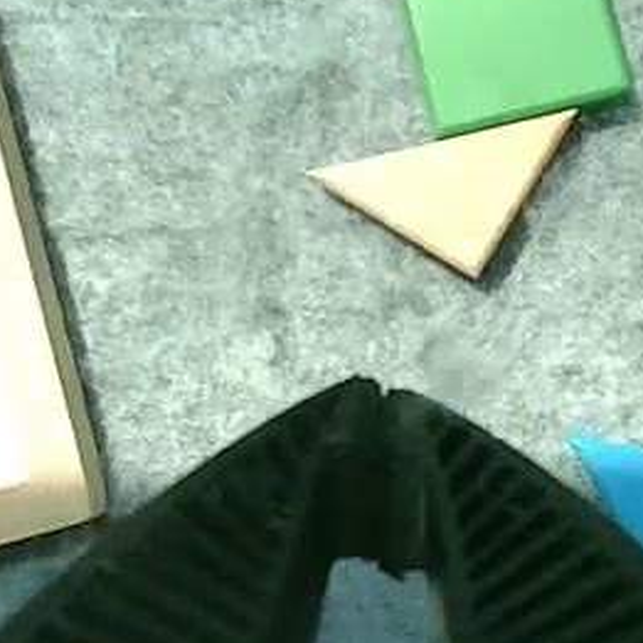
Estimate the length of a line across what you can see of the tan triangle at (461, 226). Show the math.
Physical size ≈ 2.4 cm
Endpoints: (441, 141), (473, 276)
Size in pixels = sqrt((473 - 441)^2 + (276 - 141)^2) = 139 px
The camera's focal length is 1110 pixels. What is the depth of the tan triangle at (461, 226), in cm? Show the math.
Depth = focal length * physical size / size in pixels = 1110 * 2.4 / 139 = 19.2 cm
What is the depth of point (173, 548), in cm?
9.6
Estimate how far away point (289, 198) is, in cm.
20.2
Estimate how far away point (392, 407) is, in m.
0.126
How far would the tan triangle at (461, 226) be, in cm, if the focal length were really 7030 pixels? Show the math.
Depth = focal length * physical size / size in pixels = 7030 * 2.4 / 139 = 121.4 cm
